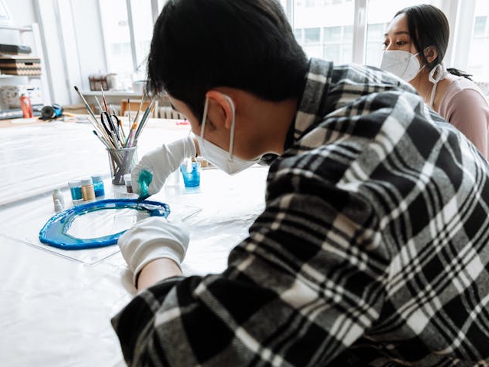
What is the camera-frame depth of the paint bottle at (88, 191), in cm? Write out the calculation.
Edges: (85, 178), (89, 201)
Actual size across the line of sight ≈ 6.2 cm
Size in the image = sqrt((89 - 85)^2 + (201 - 178)^2) = 23 px
Focal length ≈ 370 px
Depth = focal length * actual size / size in the image = 370 * 6.2 / 23 = 99.7 cm
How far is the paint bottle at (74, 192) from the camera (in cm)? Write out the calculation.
Edges: (74, 180), (77, 201)
Actual size across the line of sight ≈ 5.6 cm
Size in the image = sqrt((77 - 74)^2 + (201 - 180)^2) = 21 px
Depth = focal length * actual size / size in the image = 370 * 5.6 / 21 = 98.7 cm
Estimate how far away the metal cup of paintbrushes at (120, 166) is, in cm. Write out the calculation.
Edges: (121, 148), (121, 185)
Actual size across the line of sight ≈ 11.1 cm
Size in the image = 185 - 148 = 37 px
Depth = focal length * actual size / size in the image = 370 * 11.1 / 37 = 111.0 cm
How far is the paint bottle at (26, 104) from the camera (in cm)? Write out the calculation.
Edges: (24, 93), (29, 118)
Actual size across the line of sight ≈ 16.7 cm
Size in the image = sqrt((29 - 24)^2 + (118 - 93)^2) = 25 px
Depth = focal length * actual size / size in the image = 370 * 16.7 / 25 = 247.2 cm
